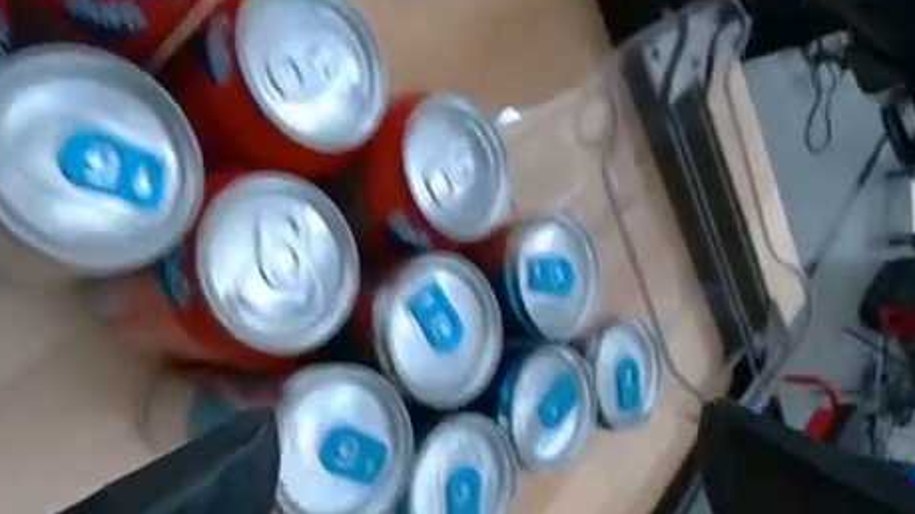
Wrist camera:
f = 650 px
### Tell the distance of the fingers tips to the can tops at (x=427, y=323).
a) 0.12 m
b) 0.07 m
a)

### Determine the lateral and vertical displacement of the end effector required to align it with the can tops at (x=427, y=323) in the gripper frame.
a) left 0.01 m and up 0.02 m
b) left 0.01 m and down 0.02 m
b)

